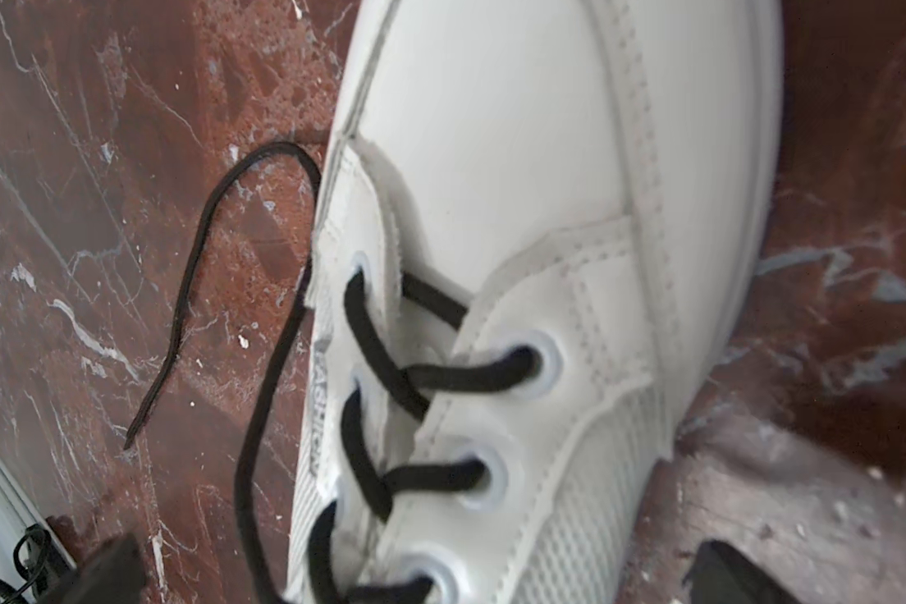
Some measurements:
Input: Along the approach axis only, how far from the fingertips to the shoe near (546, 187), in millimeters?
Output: About 17 mm along the axis.
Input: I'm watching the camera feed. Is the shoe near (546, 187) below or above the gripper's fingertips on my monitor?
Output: The shoe near (546, 187) appears above the gripper's fingertips in the photo.
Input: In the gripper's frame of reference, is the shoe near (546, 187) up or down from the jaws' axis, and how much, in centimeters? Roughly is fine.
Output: The gripper should go 6 cm up.
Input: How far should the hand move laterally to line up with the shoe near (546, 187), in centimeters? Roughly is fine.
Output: Looks like 2 cm to the right.
